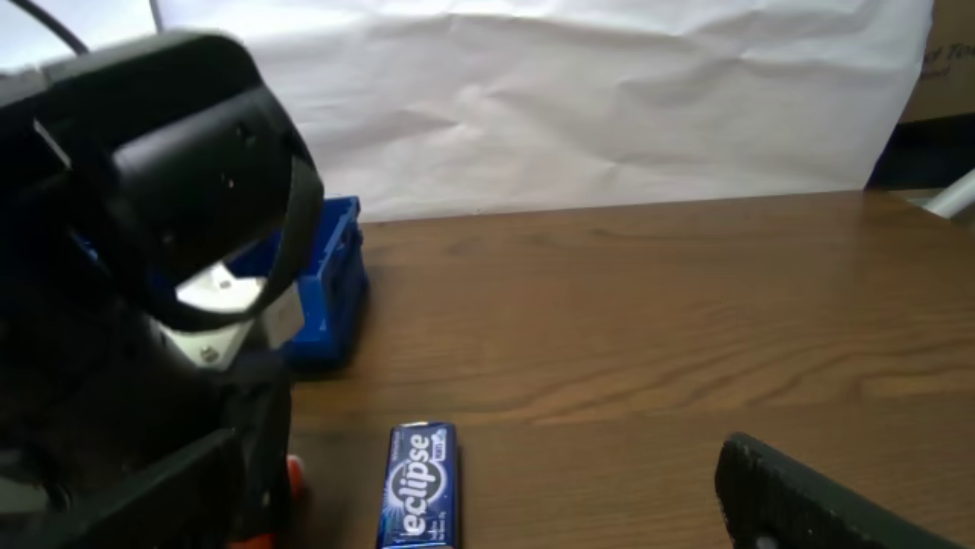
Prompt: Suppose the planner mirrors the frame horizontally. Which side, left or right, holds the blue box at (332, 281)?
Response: right

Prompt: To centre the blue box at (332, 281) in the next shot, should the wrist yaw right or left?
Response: left

